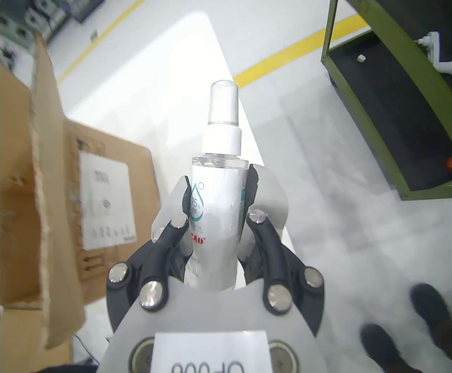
[request] From the gripper camera's point of view, where exactly is the bottle? Please answer with x, y, z in cm using the axes x right, y down, z forward.
[reply] (-0.2, -0.2, 10.1)
[request] Camera-frame coordinates of the white label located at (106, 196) (x right, y down, z forward), in cm?
[reply] (-16.2, 2.3, 23.3)
